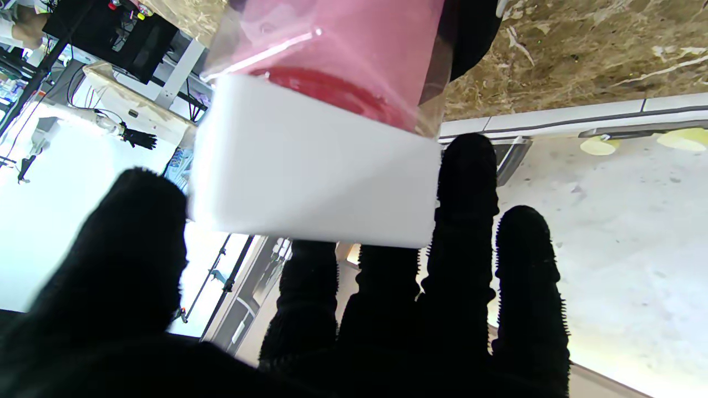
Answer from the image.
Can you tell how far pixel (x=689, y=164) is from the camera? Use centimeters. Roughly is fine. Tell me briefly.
The estimated depth of pixel (x=689, y=164) from the camera is 32 centimeters.
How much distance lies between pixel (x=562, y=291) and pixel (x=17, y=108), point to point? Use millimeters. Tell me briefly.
Pixel (x=17, y=108) lies at a distance from pixel (x=562, y=291) of about 3006 millimeters.
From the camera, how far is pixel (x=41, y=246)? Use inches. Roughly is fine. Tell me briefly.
Pixel (x=41, y=246) lies at roughly 106 inches from the camera.
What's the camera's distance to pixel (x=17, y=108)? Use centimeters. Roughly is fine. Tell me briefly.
From where the picture was taken, pixel (x=17, y=108) is about 197 centimeters away.
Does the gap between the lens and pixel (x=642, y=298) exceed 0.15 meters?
yes
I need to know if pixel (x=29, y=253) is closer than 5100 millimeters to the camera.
yes
